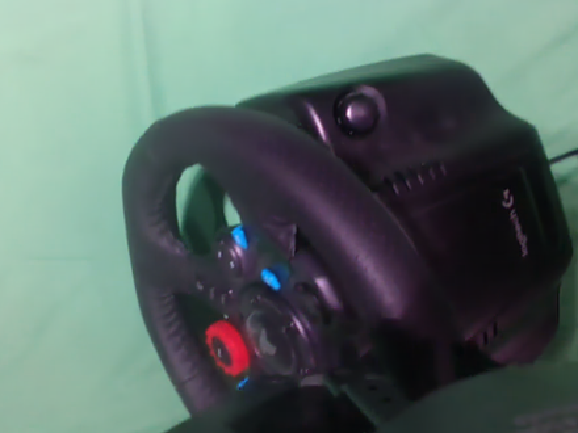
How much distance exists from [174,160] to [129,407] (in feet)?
1.01

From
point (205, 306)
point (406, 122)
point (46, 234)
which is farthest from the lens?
point (46, 234)

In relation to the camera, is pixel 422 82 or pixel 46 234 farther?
pixel 46 234

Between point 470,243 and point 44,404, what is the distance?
400 millimetres

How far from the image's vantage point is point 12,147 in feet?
1.62

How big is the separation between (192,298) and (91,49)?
0.709 feet

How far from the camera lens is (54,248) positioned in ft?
1.67

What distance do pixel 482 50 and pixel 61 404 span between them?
1.528ft

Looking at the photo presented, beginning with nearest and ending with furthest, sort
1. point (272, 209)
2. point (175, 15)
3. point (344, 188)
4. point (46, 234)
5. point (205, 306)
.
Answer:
point (344, 188) → point (272, 209) → point (205, 306) → point (175, 15) → point (46, 234)

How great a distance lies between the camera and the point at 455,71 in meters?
0.40

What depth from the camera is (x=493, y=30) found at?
458mm

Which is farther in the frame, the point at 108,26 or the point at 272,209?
the point at 108,26

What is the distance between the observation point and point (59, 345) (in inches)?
20.60

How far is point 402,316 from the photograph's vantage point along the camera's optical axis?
22.5 cm

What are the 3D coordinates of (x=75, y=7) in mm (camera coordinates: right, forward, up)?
(-166, 471, 163)

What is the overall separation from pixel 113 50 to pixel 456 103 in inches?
10.58

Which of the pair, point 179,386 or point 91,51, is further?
point 91,51

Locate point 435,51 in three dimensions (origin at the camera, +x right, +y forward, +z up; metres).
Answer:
(0.114, 0.462, 0.129)

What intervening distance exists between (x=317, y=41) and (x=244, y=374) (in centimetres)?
25.8

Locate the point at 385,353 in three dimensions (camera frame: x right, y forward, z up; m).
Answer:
(0.038, 0.235, -0.055)

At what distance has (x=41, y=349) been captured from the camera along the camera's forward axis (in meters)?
0.53

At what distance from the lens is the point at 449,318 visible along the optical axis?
0.23m

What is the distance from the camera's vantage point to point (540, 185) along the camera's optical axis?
410 millimetres
